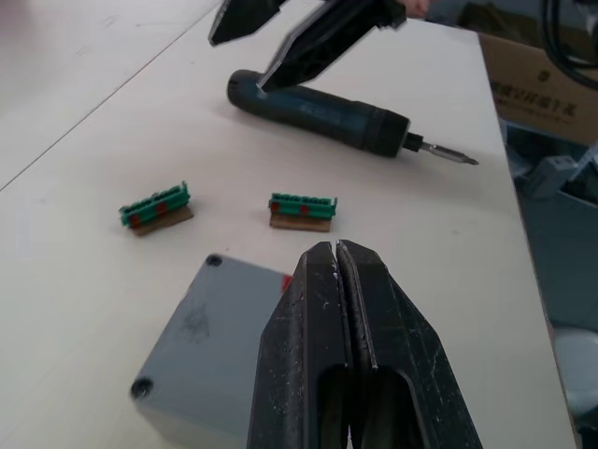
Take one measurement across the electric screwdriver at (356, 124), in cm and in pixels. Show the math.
Physical size ≈ 23.5 cm
Endpoints: (228, 86), (475, 160)
Size in the image = sqrt((475 - 228)^2 + (160 - 86)^2) = 258 px
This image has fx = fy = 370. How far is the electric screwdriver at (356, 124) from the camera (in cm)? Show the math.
Depth = focal length * physical size / size in the image = 370 * 23.5 / 258 = 33.7 cm
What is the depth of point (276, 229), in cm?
26.5
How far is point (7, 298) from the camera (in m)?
0.209
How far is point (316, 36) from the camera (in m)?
0.200
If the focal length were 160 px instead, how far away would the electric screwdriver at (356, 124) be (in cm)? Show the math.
Depth = focal length * physical size / size in the image = 160 * 23.5 / 258 = 14.6 cm
